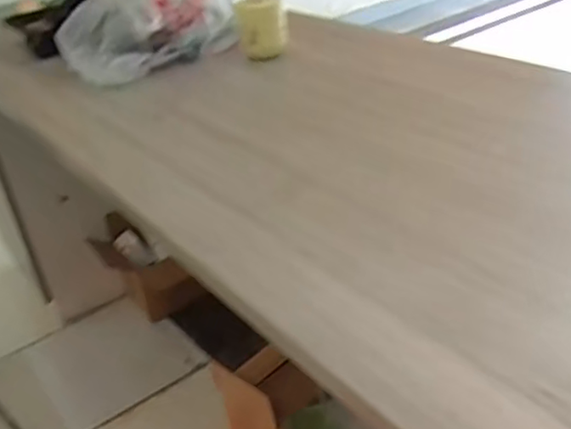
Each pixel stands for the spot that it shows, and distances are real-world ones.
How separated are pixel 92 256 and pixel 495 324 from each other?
1065 millimetres

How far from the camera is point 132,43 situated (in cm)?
92.1

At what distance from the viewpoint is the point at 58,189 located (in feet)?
4.019

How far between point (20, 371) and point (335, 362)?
981 mm

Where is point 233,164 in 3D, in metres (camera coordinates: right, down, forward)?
(-0.055, -0.053, 0.677)

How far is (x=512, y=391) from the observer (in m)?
0.399

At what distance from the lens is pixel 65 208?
126.3cm

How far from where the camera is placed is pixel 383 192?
60.7 cm

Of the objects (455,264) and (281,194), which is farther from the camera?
(281,194)

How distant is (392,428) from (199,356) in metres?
1.053

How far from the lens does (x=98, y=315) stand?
136.4cm

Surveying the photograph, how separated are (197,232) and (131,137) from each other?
0.738ft

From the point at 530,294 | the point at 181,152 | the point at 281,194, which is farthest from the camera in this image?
the point at 181,152

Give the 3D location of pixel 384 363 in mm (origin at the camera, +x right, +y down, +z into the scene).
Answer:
(66, 99, 423)

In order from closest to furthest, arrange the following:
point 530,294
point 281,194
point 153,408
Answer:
point 530,294 < point 281,194 < point 153,408

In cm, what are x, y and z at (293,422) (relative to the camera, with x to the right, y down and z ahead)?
(1.2, 31.9, 97.3)

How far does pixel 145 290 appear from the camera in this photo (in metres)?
1.357

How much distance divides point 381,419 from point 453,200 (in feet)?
0.859

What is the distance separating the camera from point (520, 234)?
0.536 metres

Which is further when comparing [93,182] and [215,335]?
[215,335]

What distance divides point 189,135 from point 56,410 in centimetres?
74.1

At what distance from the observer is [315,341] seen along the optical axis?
0.439 meters

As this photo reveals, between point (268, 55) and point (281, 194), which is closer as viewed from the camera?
point (281, 194)
